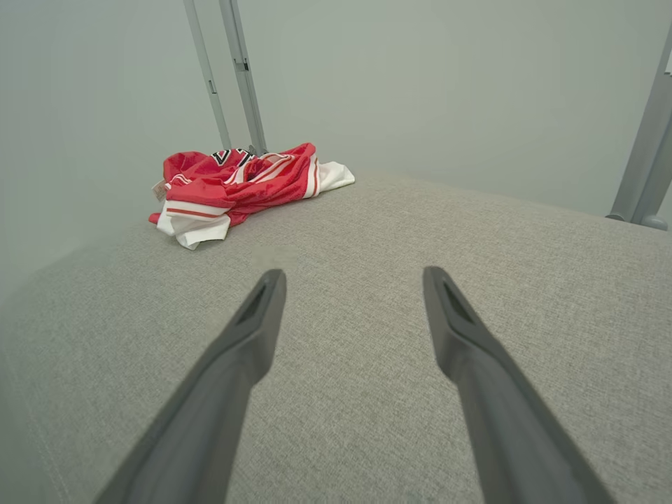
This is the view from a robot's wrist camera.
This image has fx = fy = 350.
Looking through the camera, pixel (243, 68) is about 104.9 centimetres away.
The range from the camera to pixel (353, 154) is 95.1 centimetres.
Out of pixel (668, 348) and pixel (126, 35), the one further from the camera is pixel (126, 35).
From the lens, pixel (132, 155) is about 89.9 centimetres away.
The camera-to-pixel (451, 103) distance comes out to 71.6 centimetres.
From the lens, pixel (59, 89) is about 74.4 centimetres away.
